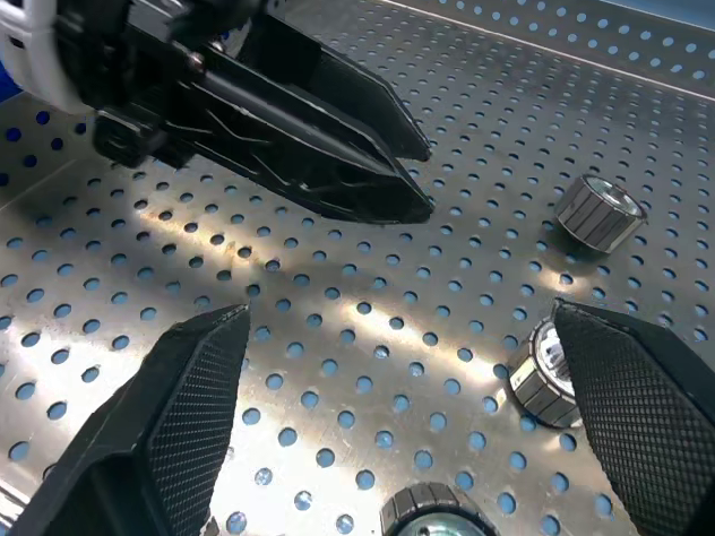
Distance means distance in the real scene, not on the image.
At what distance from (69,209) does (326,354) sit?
0.143 meters

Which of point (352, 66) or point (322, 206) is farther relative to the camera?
point (352, 66)

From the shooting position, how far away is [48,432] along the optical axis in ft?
0.498

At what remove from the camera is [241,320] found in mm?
97

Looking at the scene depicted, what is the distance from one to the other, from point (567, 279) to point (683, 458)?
0.172 meters

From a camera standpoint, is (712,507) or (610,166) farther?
(610,166)

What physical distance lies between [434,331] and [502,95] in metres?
0.209

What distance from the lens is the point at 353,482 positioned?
15.4 cm

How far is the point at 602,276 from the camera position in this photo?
22.6 cm

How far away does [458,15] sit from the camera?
0.375 meters

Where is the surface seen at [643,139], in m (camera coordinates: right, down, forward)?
(0.194, -0.087, 0.303)

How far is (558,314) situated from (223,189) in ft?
0.578

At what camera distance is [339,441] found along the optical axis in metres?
0.161

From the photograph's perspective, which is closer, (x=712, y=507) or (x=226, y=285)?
(x=712, y=507)

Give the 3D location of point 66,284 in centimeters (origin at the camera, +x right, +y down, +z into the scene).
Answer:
(-12.3, 0.7, 18.6)

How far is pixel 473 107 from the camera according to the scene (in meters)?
0.306

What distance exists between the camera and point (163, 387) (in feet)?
0.212

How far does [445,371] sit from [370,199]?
0.292 ft

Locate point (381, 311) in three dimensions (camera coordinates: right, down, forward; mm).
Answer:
(11, 19, 197)

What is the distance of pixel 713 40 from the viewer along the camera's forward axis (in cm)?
31.5

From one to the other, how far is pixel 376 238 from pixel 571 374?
0.137 metres

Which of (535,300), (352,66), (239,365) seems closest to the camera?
(239,365)

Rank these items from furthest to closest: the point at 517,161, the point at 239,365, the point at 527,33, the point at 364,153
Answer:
the point at 527,33 → the point at 517,161 → the point at 364,153 → the point at 239,365
